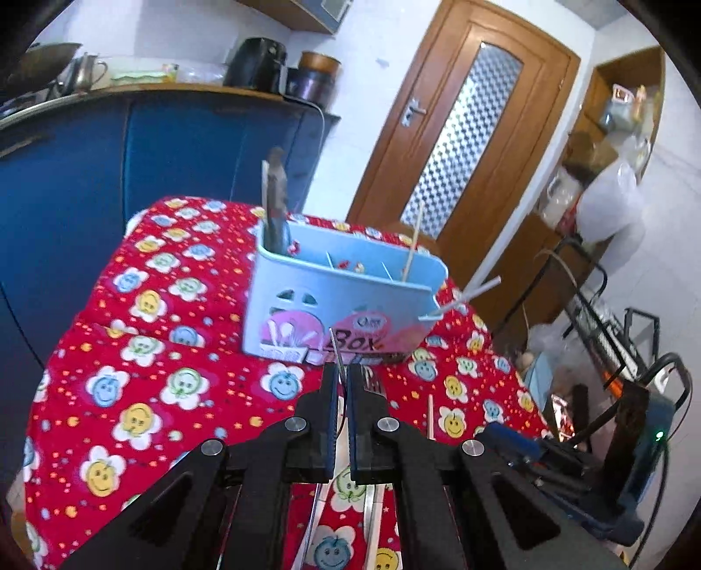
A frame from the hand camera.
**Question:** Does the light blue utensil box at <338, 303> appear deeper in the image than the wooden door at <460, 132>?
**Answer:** no

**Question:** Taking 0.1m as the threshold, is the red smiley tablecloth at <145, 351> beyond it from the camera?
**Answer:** yes

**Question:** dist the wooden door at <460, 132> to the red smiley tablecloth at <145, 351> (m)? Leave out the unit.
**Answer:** 1.586

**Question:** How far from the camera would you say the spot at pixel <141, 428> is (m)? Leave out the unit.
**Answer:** 0.142

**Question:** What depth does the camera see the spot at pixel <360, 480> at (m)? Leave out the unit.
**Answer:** 0.067

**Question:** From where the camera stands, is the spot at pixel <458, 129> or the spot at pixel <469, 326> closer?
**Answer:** spot at pixel <469, 326>

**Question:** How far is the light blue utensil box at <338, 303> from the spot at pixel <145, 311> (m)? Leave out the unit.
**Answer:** 0.200

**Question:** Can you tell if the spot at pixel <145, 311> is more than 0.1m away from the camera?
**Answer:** yes

